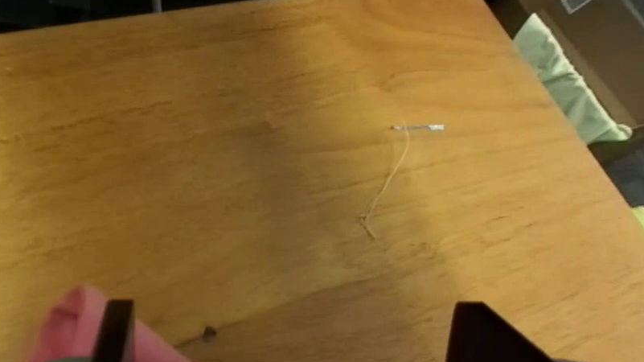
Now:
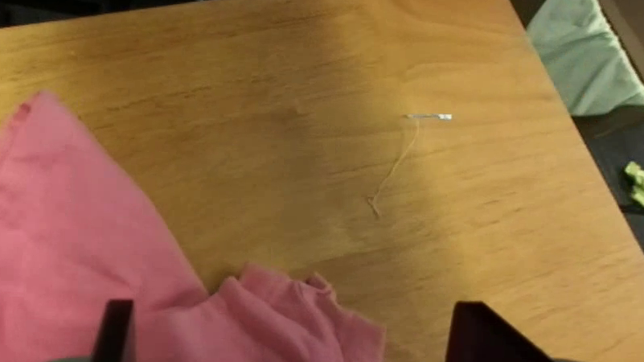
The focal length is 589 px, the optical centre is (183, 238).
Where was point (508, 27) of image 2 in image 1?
[493, 36]
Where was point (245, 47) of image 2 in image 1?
[208, 60]
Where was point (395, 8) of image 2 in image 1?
[370, 17]
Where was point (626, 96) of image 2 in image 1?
[598, 132]
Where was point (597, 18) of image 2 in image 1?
[560, 61]
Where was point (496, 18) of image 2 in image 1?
[479, 27]
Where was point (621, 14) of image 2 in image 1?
[581, 56]
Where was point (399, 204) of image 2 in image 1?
[396, 224]
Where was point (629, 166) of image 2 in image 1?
hidden
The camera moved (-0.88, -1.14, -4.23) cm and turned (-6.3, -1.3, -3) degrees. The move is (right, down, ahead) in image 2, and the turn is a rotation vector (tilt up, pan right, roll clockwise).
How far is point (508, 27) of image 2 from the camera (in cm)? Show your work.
Match in image 1: (493, 36)
Lens distortion: small
Without the rotation = (493, 36) rotated by (6.3, 1.3, 3) degrees = (537, -24)
Parallax in y = -24 − 27 = -51 px
Pixels from centre = -24 − 238 = -262 px
Depth = (focal length × move down − pixels from centre × move ahead) ÷ parallax = (589 × (-1.14) − (-262) × (-4.23)) ÷ (-51) = (-671.46 − 1108.26) ÷ (-51) = -1779.72 ÷ (-51) = 34.9 cm
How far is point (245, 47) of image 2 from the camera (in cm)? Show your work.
Match in image 1: (208, 60)
Lens distortion: small
Without the rotation = (208, 60) rotated by (6.3, 1.3, 3) degrees = (234, -12)
Parallax in y = -12 − 47 = -59 px
Pixels from centre = -12 − 238 = -250 px
Depth = (focal length × move down − pixels from centre × move ahead) ÷ parallax = (589 × (-1.14) − (-250) × (-4.23)) ÷ (-59) = (-671.46 − 1057.5) ÷ (-59) = -1728.96 ÷ (-59) = 29.3 cm
